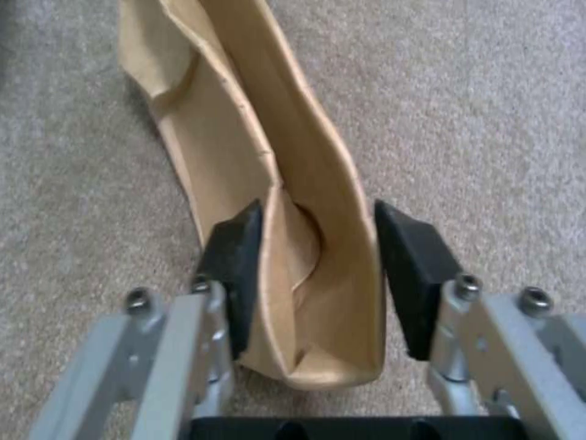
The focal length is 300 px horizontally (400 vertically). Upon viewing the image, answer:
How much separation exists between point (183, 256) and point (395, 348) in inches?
5.36

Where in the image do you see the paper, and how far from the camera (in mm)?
[245,140], 136 mm

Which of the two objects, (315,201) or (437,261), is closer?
(437,261)

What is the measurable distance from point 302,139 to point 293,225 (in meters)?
0.04

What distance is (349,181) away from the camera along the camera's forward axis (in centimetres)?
12.4

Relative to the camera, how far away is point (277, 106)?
0.14 metres

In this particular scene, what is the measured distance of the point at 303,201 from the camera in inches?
6.03

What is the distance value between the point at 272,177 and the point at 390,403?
0.422 ft

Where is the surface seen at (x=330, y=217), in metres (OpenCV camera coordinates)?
(0.016, -0.001, 0.142)

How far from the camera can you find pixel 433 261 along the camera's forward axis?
0.09 metres

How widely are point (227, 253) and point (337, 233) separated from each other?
0.209ft

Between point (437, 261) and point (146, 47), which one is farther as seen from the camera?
point (146, 47)

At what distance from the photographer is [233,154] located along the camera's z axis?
145mm

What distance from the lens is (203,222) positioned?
0.17 metres

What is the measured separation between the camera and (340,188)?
129 millimetres

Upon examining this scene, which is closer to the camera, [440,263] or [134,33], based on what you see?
[440,263]

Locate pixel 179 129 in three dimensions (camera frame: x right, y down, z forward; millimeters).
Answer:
(-67, -39, 169)

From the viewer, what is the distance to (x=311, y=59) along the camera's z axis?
229 mm
